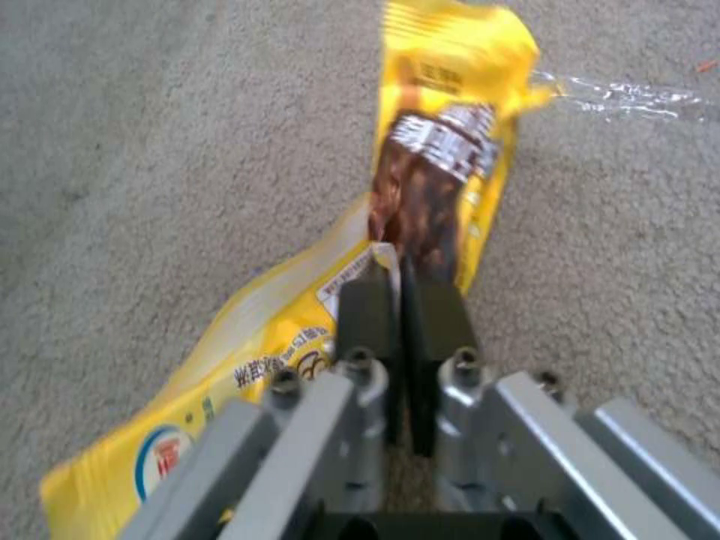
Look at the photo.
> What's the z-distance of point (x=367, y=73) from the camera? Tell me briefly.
Depth: 20 centimetres.
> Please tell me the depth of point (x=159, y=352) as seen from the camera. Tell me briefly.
I'd estimate 15 centimetres.
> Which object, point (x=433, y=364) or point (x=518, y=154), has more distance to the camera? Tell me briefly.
Point (x=518, y=154) is further.
